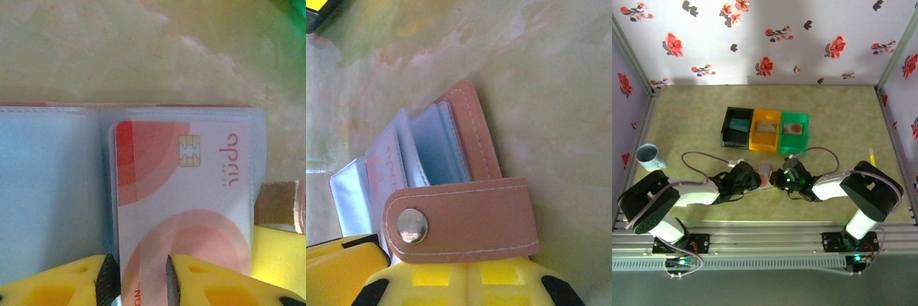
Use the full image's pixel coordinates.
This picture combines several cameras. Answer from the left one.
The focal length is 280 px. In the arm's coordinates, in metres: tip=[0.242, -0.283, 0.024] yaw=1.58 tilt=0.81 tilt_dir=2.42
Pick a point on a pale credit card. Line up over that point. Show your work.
Pale credit card: pixel (192, 199)
Spot straight below the gripper: (138, 250)
Error right in the picture ~ 0.017 m
Error up in the picture ~ 0.018 m
Picture right, in the arm's axes = (cos(yaw), sin(yaw)) = (cos(1.58), sin(1.58)) = (-0.009, 1.000)
Picture up, in the arm's axes = (-sin(yaw), cos(yaw)) = (-1.000, -0.009)
Move = error right * picture right + error up * picture up = 0.017 * (-0.009, 1.000) + 0.018 * (-1.000, -0.009) = (-0.018, 0.017) m
Target = tip + move = (0.242, -0.283) + (-0.018, 0.017) = (0.224, -0.266) m
Distance to move = sqrt((-0.018)**2 + 0.017**2) = 0.025 m
Lined up before moving (within 0.02 m)? 0.025 >= 0.02, so no
